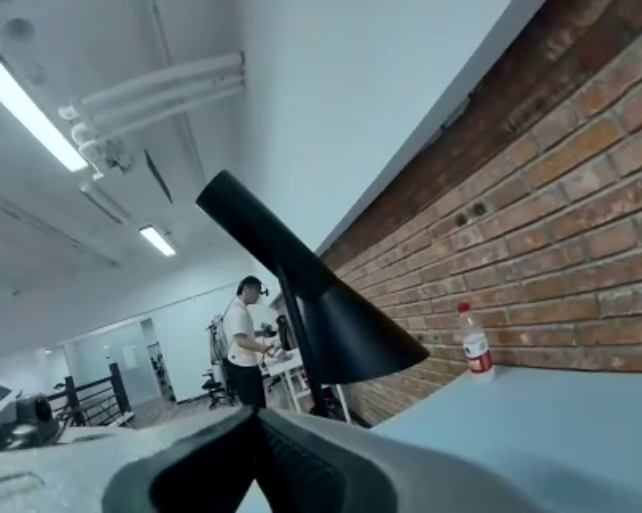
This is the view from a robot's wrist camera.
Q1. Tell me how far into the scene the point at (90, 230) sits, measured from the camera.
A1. Close to 267.0 centimeters.

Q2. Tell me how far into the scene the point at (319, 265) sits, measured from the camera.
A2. Close to 24.4 centimeters.

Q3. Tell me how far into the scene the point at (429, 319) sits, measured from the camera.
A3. Close to 93.2 centimeters.

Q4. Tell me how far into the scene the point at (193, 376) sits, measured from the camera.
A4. Close to 377.1 centimeters.

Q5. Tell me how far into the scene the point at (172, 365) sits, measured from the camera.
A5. Close to 367.8 centimeters.

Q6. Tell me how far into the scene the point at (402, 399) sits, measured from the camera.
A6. Close to 120.9 centimeters.

